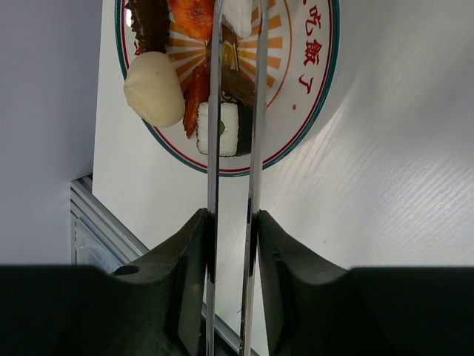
Taken left-right from the claw, the plate at (304, 26) is located 0.042m right.
The straight-line distance between the gripper tips and the food at (152, 89) is 0.124m.
The along-axis distance from the fingertips to the plate at (304, 26) works out to 0.108m.
